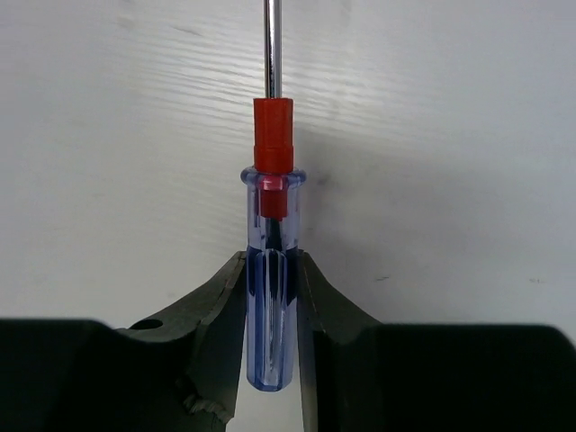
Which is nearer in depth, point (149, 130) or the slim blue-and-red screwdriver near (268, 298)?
slim blue-and-red screwdriver near (268, 298)

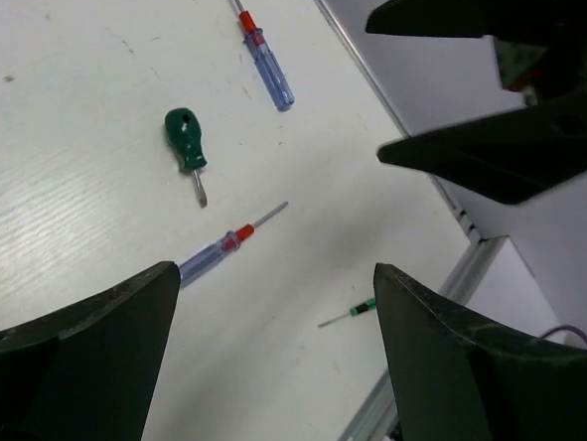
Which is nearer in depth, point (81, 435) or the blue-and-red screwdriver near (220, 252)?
point (81, 435)

